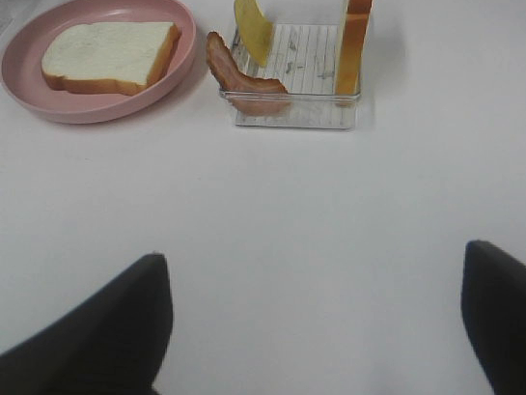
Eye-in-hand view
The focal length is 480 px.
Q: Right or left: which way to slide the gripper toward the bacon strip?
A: left
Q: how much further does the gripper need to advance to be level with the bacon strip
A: 13.5 inches
